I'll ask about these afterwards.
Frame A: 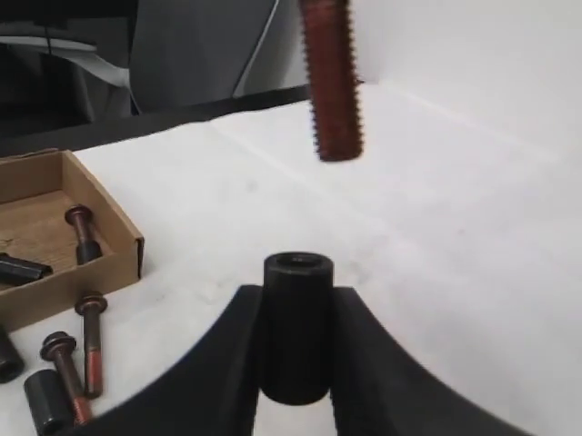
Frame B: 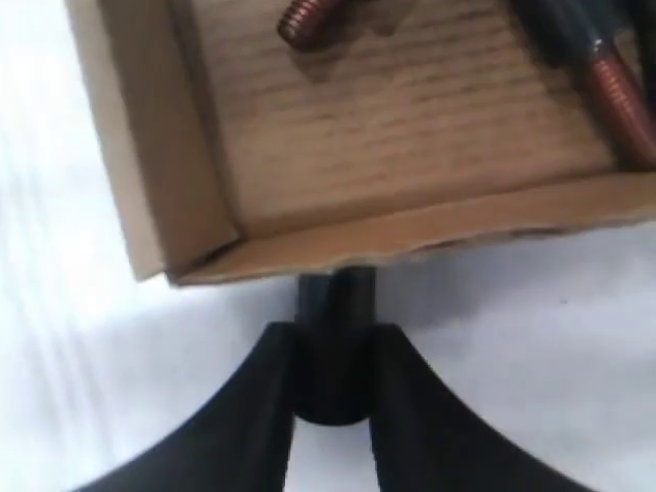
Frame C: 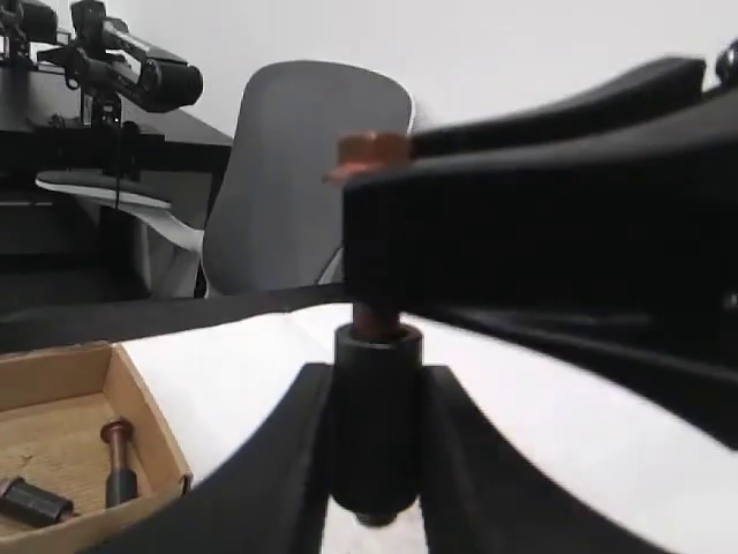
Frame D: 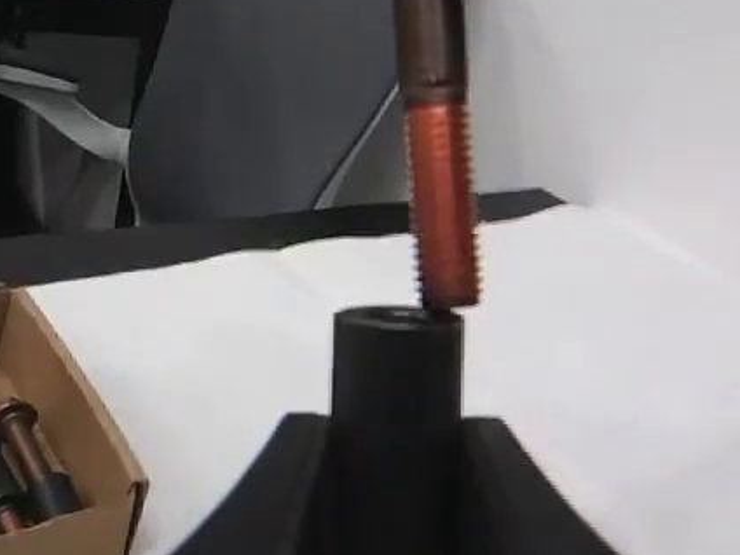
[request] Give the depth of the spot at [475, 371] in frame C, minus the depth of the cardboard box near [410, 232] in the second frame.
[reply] 507 mm.
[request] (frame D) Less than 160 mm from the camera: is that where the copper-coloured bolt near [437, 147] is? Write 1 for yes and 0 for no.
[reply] 1
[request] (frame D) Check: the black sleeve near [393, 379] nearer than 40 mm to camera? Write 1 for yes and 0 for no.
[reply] 0
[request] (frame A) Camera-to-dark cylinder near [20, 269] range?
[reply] 317 mm.
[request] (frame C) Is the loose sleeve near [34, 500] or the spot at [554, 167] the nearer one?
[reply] The spot at [554, 167].
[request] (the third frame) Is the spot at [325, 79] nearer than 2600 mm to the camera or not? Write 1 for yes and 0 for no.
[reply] 1
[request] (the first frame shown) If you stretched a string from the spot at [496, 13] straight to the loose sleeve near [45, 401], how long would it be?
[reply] 730 mm.
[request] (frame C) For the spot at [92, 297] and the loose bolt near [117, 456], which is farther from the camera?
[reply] The spot at [92, 297].
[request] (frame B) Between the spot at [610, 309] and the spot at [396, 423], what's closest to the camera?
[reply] The spot at [396, 423].
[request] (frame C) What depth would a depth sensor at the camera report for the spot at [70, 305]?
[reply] 1861 mm.
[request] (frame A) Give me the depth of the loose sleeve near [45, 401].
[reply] 244 mm.
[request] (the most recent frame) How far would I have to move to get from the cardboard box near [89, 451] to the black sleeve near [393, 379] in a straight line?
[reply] 278 mm.
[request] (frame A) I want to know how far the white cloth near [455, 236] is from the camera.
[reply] 460 mm.
